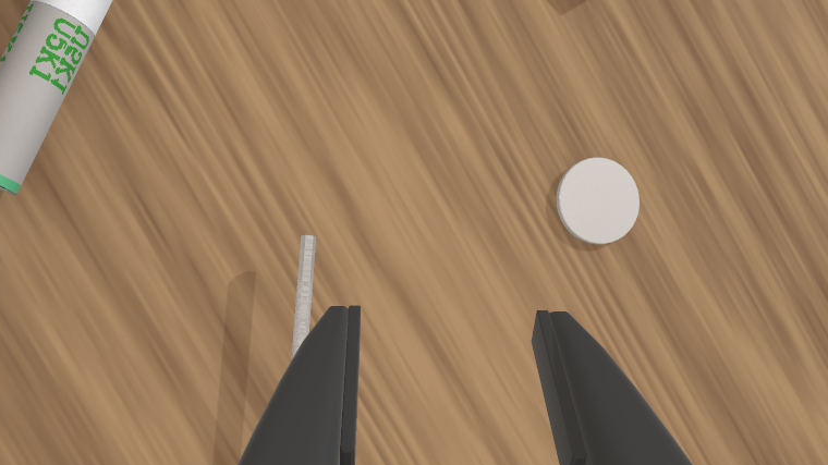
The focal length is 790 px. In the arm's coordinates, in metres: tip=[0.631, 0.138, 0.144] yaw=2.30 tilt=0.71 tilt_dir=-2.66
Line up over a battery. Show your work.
Battery: at (26, 92)
Where the gripper would land if it went straight down: (344, 318)
Gap right in the image ≈ -0.069 m
Gap up in the image ≈ 0.046 m
Image right, in the arm's axes = (cos(yaw), sin(yaw)) = (cos(2.30), sin(2.30)) = (-0.666, 0.746)
Image up, in the arm's axes = (-sin(yaw), cos(yaw)) = (-0.746, -0.666)
Move = gap right × image right + gap up × image up = -0.069 × (-0.666, 0.746) + 0.046 × (-0.746, -0.666) = (0.012, -0.082) m
Goal = tip + move = (0.631, 0.138) + (0.012, -0.082) = (0.643, 0.056) m
Length of the move = √(0.012² + (-0.082)²) = 0.083 m
Lined up already (within 0.02 m)? 0.083 ≥ 0.02, so no
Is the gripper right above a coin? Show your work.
Coin: at (597, 200)
Where the gripper would land if it went straight down: (344, 318)
Gap right in the image ≈ 0.063 m
Gap up in the image ≈ 0.031 m
Image right, in the arm's axes = (cos(yaw), sin(yaw)) = (cos(2.30), sin(2.30)) = (-0.666, 0.746)
Image up, in the arm's axes = (-sin(yaw), cos(yaw)) = (-0.746, -0.666)
Move = gap right × image right + gap up × image up = 0.063 × (-0.666, 0.746) + 0.031 × (-0.746, -0.666) = (-0.065, 0.026) m
Goal = tip + move = (0.631, 0.138) + (-0.065, 0.026) = (0.566, 0.164) m
Length of the move = √((-0.065)² + 0.026²) = 0.070 m
Lined up (within 0.02 m)? 0.070 ≥ 0.02, so no
